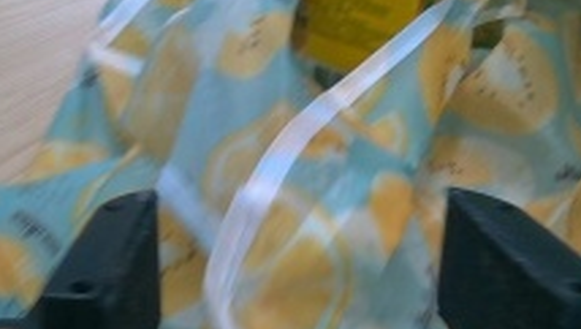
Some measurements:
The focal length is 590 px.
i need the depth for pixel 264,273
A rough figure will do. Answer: I'd say 15 cm.
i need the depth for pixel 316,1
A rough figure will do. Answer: I'd say 22 cm.
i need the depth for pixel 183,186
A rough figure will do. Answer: I'd say 18 cm.
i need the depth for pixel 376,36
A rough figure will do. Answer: I'd say 22 cm.
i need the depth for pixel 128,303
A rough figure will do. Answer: I'd say 8 cm.
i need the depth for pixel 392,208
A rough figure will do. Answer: I'd say 16 cm.
